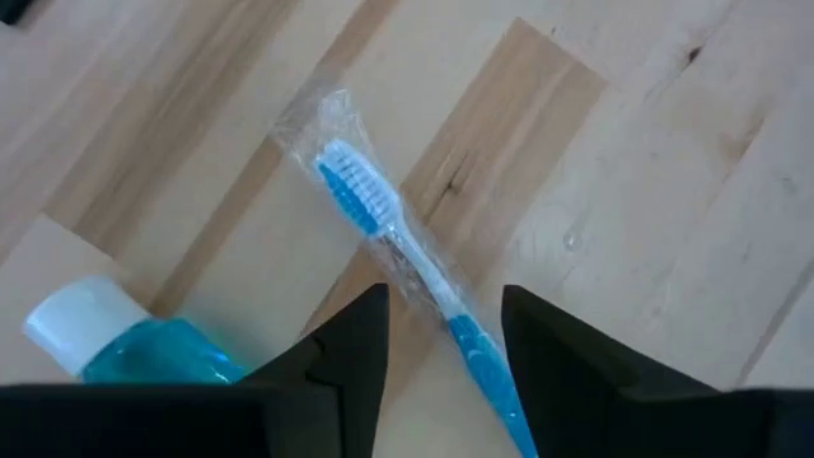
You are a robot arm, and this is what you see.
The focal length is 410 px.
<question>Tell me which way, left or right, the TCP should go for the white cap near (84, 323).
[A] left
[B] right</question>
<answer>A</answer>
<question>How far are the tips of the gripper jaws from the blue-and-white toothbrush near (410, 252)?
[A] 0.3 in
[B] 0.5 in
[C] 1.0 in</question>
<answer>C</answer>
